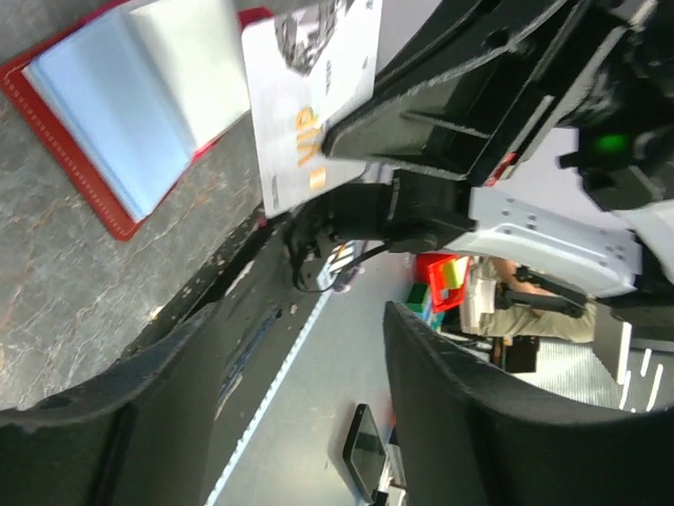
[request] How far to the left or right of where the gripper is pointing is the card holder @ (22, 95)? Tell me briefly.
[reply] 129 mm to the left, more or less.
[request] Under 200 mm from my fingertips to the white credit card @ (308, 47)? Answer yes or no.
[reply] Yes.
[request] How much more forward travel do the fingers need to be level with the card holder @ (22, 95)? Tell me briefly.
[reply] The card holder @ (22, 95): 108 mm.
